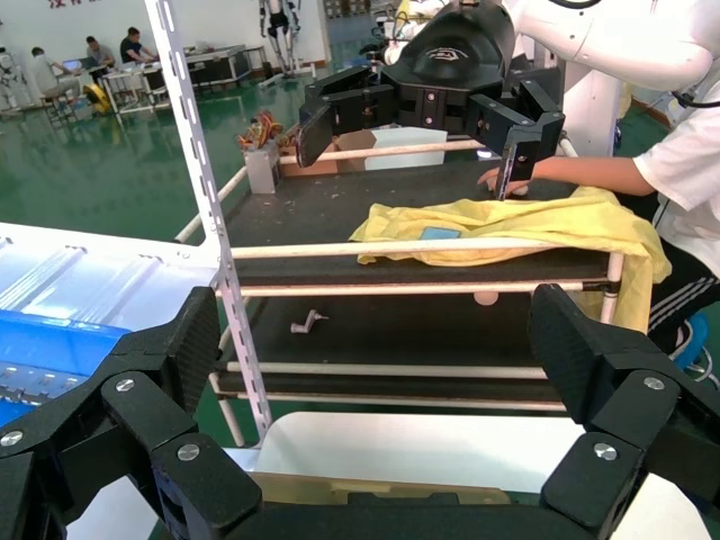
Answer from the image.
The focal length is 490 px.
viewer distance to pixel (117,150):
5.08 meters
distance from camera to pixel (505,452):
0.74 meters
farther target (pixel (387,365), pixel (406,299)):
pixel (406,299)
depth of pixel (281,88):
7.00 meters
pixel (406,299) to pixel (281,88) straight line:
6.06 meters
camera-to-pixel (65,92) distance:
6.16 meters
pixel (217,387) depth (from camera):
1.44 meters
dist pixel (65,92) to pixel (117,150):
1.93 meters
